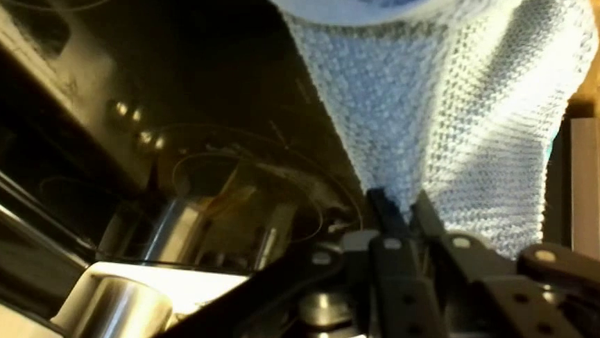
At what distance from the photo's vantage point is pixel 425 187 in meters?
0.16

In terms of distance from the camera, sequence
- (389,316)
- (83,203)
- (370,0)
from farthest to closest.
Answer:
(83,203) → (370,0) → (389,316)

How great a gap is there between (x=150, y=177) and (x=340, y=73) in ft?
2.32

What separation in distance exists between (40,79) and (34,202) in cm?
16.3

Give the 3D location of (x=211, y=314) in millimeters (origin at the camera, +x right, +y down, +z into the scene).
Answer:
(-18, 29, 100)

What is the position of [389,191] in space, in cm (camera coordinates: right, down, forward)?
(2.8, 0.7, 15.6)

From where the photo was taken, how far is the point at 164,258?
80.8 cm

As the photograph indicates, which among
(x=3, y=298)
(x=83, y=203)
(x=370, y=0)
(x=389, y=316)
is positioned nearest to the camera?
(x=389, y=316)

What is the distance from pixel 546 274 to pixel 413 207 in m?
0.05

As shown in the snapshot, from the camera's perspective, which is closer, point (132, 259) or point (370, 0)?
point (370, 0)

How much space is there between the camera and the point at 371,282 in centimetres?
11.1

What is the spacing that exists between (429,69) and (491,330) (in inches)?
3.13

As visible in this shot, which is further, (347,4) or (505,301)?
(347,4)

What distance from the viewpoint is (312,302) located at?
0.12m

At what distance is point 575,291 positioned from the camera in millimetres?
110

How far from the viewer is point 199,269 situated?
78.7 centimetres

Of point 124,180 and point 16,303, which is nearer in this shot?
point 16,303

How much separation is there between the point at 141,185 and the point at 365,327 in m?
0.73

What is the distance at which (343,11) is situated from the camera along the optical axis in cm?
14.3

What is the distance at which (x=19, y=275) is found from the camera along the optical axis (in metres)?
0.65

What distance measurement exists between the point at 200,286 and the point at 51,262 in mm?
213

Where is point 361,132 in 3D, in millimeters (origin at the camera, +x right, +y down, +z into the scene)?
(19, -11, 157)

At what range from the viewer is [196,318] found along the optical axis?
0.325 ft
